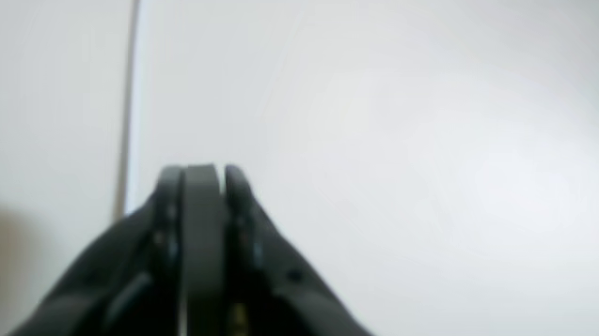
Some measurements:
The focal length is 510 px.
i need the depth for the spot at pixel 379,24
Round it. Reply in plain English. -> In camera coordinates, the spot at pixel 379,24 has a depth of 20 centimeters.
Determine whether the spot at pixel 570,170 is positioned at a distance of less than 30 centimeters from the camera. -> Yes.
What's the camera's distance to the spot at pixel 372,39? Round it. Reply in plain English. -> Seen from the camera, the spot at pixel 372,39 lies at a depth of 20 centimeters.
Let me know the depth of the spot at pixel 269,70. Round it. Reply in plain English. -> From the lens, the spot at pixel 269,70 is about 19 centimeters away.
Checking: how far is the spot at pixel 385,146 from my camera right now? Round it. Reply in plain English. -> The spot at pixel 385,146 sits 19 centimeters from the camera.
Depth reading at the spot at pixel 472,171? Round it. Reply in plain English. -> From where the picture was taken, the spot at pixel 472,171 is about 20 centimeters away.
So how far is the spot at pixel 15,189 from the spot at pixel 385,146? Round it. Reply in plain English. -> The spot at pixel 385,146 lies at a distance from the spot at pixel 15,189 of about 13 centimeters.
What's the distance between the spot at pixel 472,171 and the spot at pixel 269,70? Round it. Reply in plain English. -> The 3D distance between the spot at pixel 472,171 and the spot at pixel 269,70 comes to 8 centimeters.
